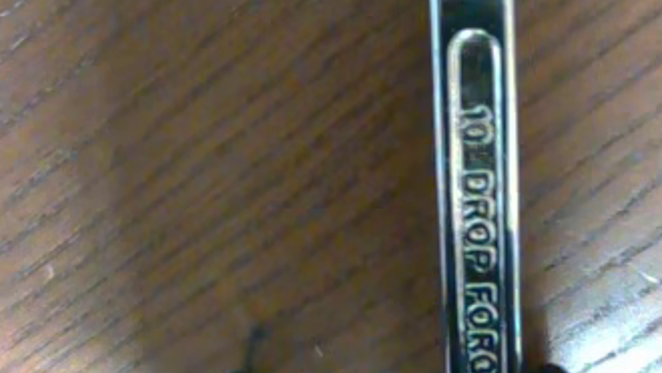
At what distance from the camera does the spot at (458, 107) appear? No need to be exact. 8 centimetres or so.
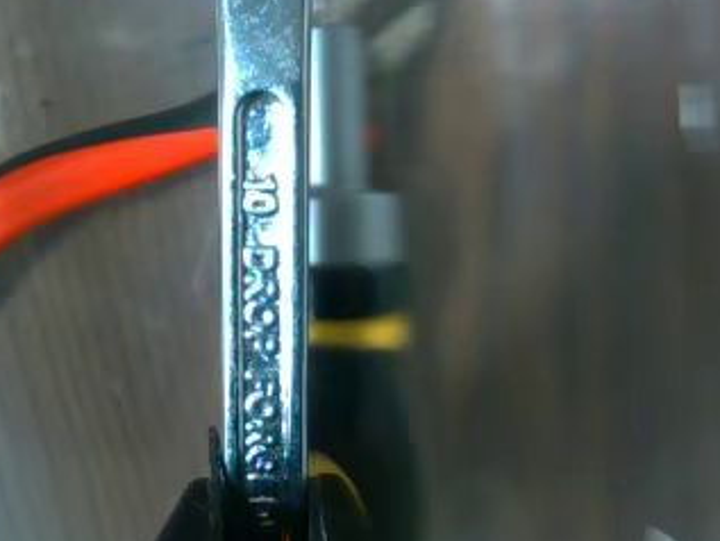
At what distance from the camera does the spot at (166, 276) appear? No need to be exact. 14 centimetres or so.
